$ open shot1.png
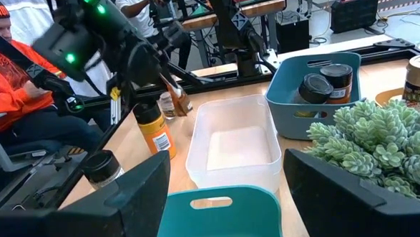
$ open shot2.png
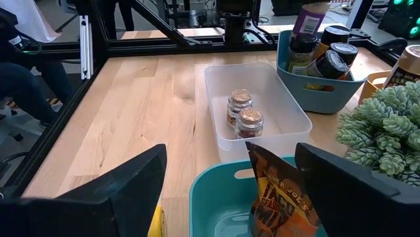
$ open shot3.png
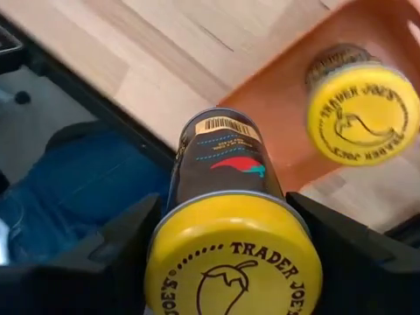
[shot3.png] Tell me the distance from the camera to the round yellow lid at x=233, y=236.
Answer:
6.7 cm
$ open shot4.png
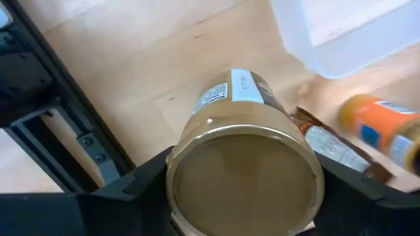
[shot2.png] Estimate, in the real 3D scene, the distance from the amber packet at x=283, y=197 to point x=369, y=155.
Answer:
10.9 cm
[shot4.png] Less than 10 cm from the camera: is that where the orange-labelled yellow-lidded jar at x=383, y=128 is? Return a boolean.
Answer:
false
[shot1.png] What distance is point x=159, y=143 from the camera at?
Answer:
40.6 cm
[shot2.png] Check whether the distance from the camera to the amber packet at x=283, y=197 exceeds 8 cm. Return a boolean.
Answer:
true
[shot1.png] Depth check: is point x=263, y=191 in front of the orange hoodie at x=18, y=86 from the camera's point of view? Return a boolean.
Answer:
true
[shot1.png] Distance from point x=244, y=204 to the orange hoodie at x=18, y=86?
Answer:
167.0 cm
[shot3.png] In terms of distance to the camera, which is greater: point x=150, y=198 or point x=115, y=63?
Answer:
point x=115, y=63
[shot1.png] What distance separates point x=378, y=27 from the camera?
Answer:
306.8 cm
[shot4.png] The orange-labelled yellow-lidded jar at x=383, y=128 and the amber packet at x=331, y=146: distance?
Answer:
6.2 cm
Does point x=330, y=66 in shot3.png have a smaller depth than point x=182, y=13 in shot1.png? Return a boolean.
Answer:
true
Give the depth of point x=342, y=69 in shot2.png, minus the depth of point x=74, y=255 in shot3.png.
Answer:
26.5 cm
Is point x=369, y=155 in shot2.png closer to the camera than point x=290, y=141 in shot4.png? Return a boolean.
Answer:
false
